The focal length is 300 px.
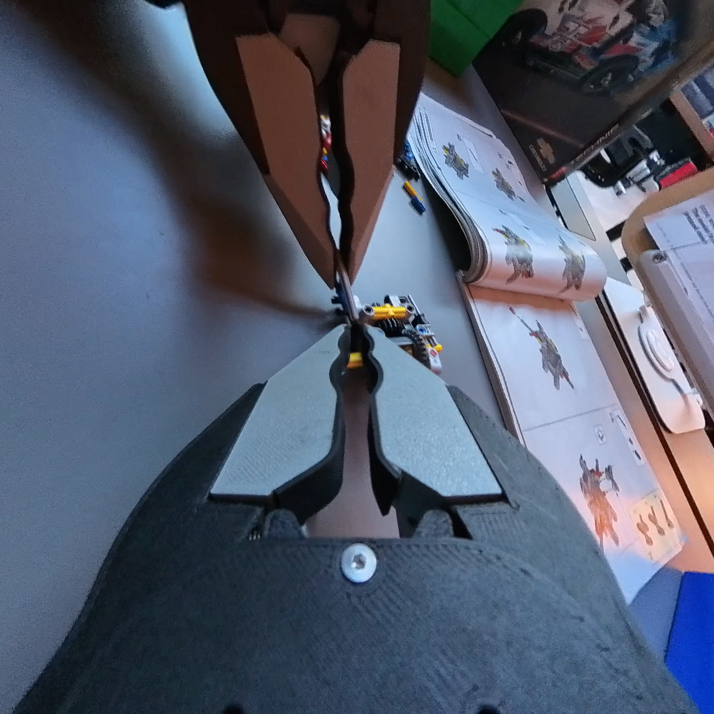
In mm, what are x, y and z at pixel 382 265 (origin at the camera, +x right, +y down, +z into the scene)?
(19, -67, 220)

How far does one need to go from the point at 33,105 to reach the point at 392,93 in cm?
16.6

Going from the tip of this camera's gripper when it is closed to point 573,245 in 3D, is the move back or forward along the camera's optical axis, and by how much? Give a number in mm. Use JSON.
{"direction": "forward", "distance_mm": 164}

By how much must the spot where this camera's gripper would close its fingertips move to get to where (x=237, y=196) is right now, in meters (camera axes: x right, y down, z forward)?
(-0.071, -0.082, 0.025)

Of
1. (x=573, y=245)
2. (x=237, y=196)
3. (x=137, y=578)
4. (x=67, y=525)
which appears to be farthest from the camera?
(x=573, y=245)

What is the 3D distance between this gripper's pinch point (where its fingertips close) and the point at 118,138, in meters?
0.157

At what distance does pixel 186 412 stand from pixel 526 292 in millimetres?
296

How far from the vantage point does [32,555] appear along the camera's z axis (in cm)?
9.4

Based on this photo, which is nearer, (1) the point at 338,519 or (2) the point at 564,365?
(1) the point at 338,519

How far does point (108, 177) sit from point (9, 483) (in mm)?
137

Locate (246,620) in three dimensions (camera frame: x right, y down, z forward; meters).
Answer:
(-0.016, 0.038, 0.043)

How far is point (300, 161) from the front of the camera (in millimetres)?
128

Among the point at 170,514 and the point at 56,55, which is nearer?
the point at 170,514

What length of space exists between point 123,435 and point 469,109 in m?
0.526

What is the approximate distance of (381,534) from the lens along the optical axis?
15.1 centimetres

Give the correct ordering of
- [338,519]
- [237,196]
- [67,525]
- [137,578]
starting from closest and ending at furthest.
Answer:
1. [137,578]
2. [67,525]
3. [338,519]
4. [237,196]

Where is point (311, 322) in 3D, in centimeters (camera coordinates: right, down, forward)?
(-2.6, -2.0, 17.3)

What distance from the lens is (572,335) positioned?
32.0 cm

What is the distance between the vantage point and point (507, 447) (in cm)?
7.6

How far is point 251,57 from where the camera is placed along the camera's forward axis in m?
0.108

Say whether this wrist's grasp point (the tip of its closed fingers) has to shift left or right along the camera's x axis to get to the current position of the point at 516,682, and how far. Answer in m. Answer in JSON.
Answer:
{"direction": "right", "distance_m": 0.021}

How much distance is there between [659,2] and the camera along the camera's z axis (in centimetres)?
32.9

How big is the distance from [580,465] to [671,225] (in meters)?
0.299

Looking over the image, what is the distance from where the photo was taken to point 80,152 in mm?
142

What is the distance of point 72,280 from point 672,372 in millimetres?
650

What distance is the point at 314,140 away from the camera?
4.93 inches
